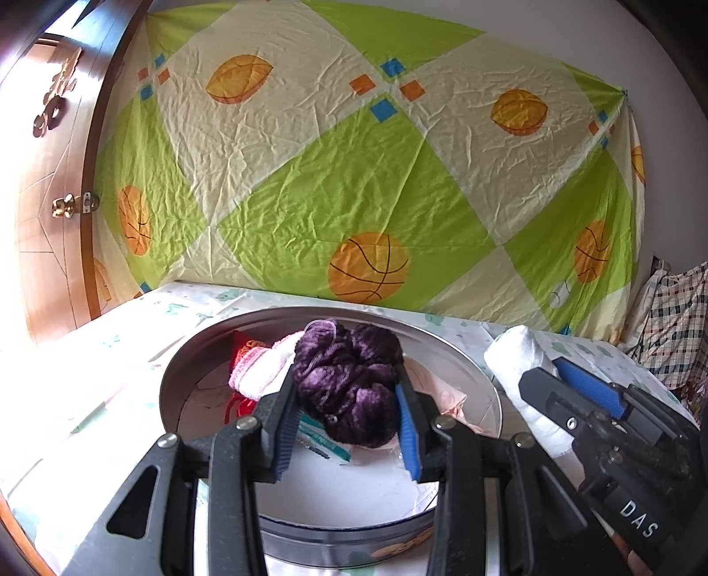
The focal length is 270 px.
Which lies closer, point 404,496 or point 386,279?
point 404,496

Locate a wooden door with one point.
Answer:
(49, 177)

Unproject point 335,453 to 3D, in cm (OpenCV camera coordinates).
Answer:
(-0.8, 10.9, 17.5)

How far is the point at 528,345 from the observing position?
0.378ft

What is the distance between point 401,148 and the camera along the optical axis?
40.3 cm

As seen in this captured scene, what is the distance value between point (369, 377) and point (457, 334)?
40.9 centimetres

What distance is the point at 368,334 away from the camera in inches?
4.71

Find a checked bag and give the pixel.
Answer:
(673, 319)

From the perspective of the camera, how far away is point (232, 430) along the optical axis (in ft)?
0.238

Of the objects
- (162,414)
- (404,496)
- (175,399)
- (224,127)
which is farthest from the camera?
(224,127)

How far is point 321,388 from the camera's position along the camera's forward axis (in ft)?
0.307

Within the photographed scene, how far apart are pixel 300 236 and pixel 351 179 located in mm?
135

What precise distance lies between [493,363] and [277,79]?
54.6 cm

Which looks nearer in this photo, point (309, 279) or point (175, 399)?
point (175, 399)

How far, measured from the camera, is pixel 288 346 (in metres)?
0.215

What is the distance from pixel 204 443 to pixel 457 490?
7.6 cm

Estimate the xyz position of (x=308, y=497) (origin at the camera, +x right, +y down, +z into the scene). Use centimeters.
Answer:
(-2.6, 13.3, 14.9)

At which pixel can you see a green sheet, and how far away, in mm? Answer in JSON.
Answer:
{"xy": [354, 177], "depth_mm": 426}

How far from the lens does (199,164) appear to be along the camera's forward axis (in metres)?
0.425

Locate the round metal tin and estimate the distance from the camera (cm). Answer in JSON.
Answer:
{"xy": [469, 368], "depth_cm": 23.2}

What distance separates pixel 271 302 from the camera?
49.7 cm

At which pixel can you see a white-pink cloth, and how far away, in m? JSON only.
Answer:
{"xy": [266, 370], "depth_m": 0.184}

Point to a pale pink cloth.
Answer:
(436, 390)
